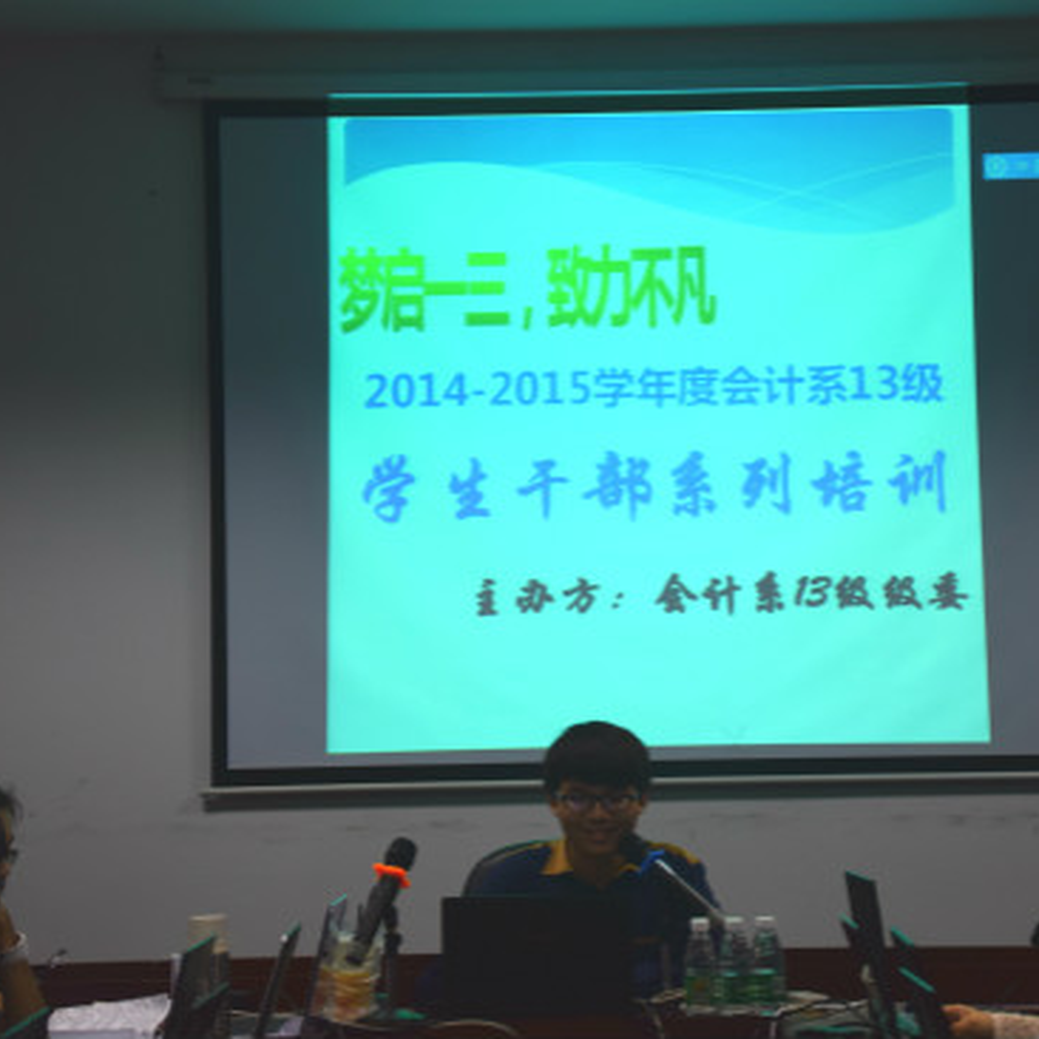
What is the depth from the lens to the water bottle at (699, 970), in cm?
604.0
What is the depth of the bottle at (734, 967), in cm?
605.0
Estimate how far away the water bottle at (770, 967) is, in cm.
605.0
